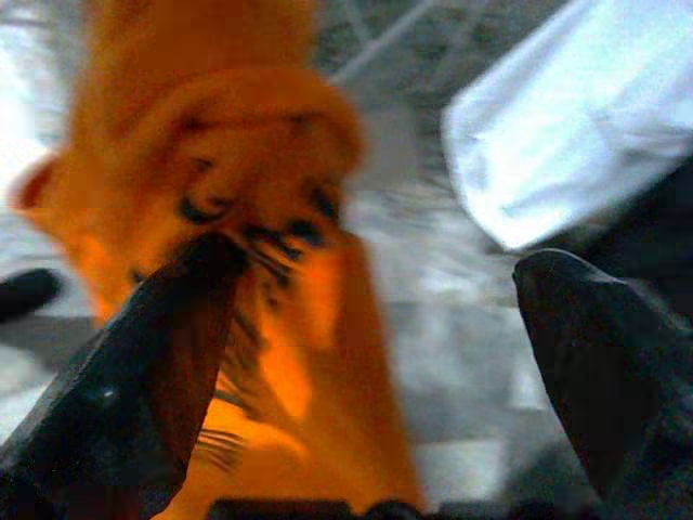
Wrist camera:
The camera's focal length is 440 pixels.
Prompt: Identify whichever of the spot at (211, 293) and the spot at (509, 116) lies farther from the camera.
(1) the spot at (509, 116)
(2) the spot at (211, 293)
Response: (1)

Prompt: For this image, is the camera closer to the spot at (485, 361) or not, when compared with the spot at (250, 236)?
(1) Yes
(2) No
Response: (2)

Prompt: Find the distance between the spot at (246, 229) and the camera.
(1) 1.0 in
(2) 0.5 in
(3) 2.0 in
(4) 3.8 in
Response: (4)

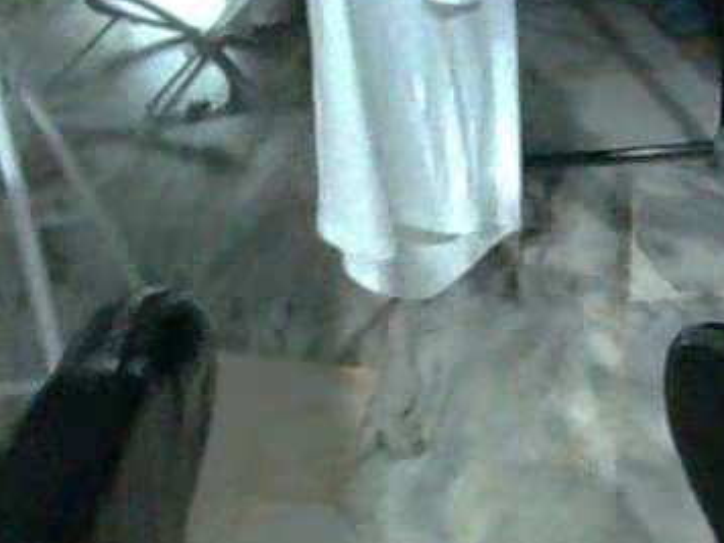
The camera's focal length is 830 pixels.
Prompt: Identify whichever of the spot at (417, 51) and the spot at (507, 135) lies farther from the camera.
(1) the spot at (507, 135)
(2) the spot at (417, 51)
Response: (1)

Prompt: For this image, is the camera closer to the spot at (462, 336) or not, when compared with the spot at (348, 94)?
(1) No
(2) Yes
Response: (1)

Prompt: Find the distance between the spot at (415, 27) and the camera.
(1) 43.1 in
(2) 28.4 in
Response: (2)

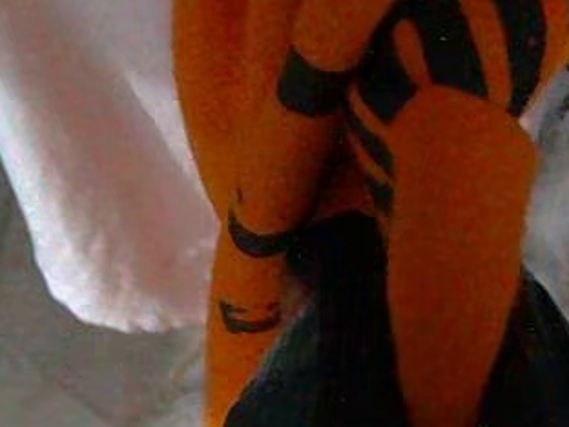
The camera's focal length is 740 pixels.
Prompt: Identify whichever of the spot at (393, 93) and the spot at (217, 349) lies farther from the camera.
(1) the spot at (217, 349)
(2) the spot at (393, 93)
Response: (1)

Prompt: For this image, is the camera closer to the spot at (35, 374) or not, when compared with the spot at (471, 0)?
(1) Yes
(2) No
Response: (2)

Prompt: Find the distance between the spot at (462, 33) and the camera.
(1) 2.4 in
(2) 1.7 in
Response: (1)

